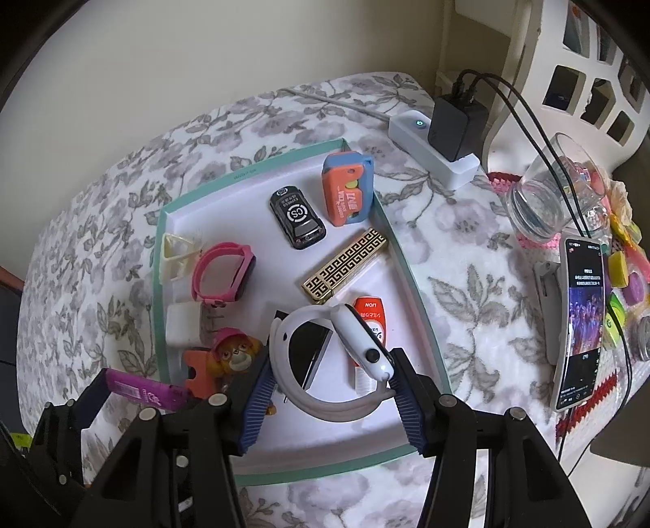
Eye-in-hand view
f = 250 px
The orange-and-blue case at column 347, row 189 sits 18.8 cm from the camera.
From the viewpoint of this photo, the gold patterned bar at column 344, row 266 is 20.0 cm away.
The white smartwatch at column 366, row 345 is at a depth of 9.6 cm.
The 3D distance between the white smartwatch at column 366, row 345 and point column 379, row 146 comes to 25.9 cm.
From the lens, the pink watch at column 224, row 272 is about 23.0 cm away.
